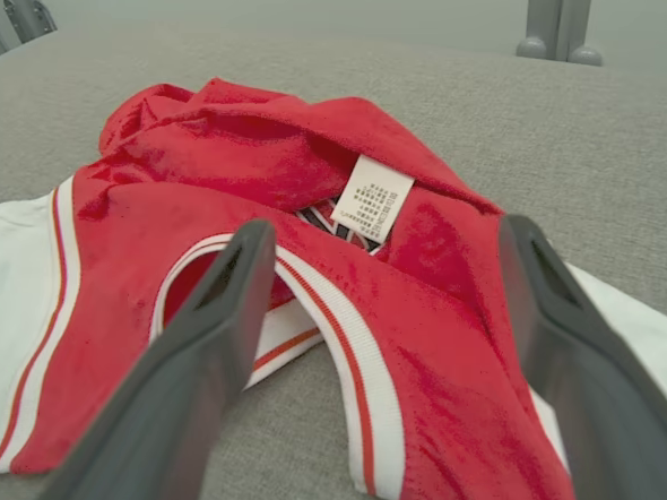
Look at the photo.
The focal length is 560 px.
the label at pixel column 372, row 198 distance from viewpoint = 9.7 in
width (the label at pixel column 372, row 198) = 1.0 in
